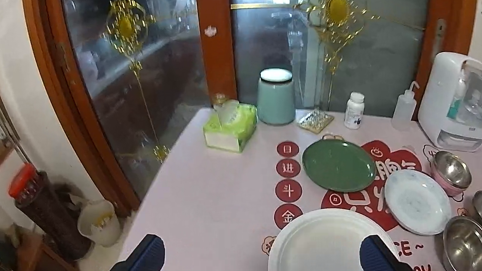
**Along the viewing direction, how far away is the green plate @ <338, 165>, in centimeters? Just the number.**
52.5

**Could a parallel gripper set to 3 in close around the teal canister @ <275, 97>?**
no

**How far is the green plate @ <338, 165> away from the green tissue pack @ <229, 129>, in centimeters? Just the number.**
27.1

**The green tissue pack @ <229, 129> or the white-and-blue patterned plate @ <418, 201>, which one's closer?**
white-and-blue patterned plate

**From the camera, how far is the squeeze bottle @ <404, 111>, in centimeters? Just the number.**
59.8

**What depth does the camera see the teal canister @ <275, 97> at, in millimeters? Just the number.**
599

